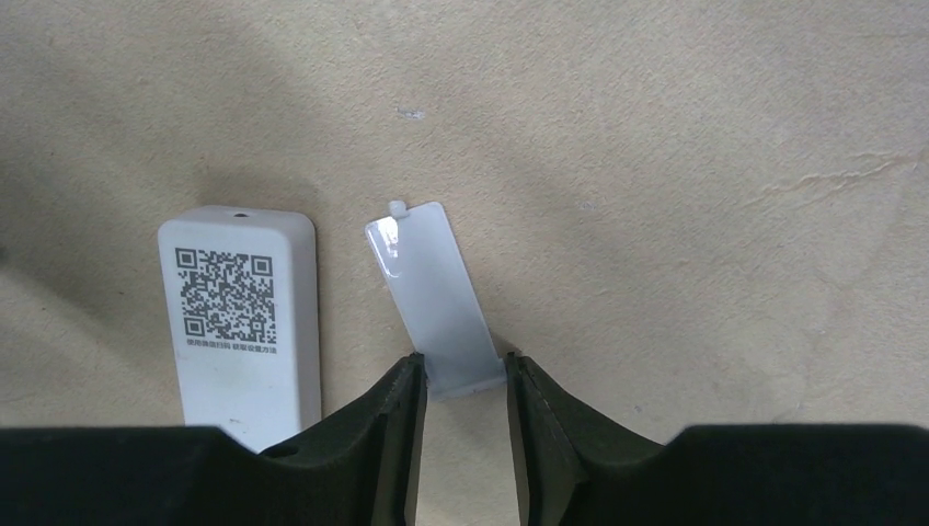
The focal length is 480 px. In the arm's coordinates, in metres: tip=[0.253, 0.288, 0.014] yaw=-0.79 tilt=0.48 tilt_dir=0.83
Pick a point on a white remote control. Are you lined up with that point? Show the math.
White remote control: at (237, 251)
Going straight down, the gripper lands at: (467, 349)
Offset right in the image ≈ -0.057 m
Offset up in the image ≈ 0.039 m
Image right, in the arm's axes = (cos(yaw), sin(yaw)) = (cos(-0.79), sin(-0.79)) = (0.704, -0.710)
Image up, in the arm's axes = (-sin(yaw), cos(yaw)) = (0.710, 0.704)
Move = offset right × image right + offset up × image up = -0.057 × (0.704, -0.710) + 0.039 × (0.710, 0.704) = (-0.012, 0.068) m
Goal = tip + move = (0.253, 0.288) + (-0.012, 0.068) = (0.241, 0.356) m
Distance to move = √((-0.012)² + 0.068²) = 0.069 m
Lined up (within 0.02 m)? 0.069 ≥ 0.02, so no
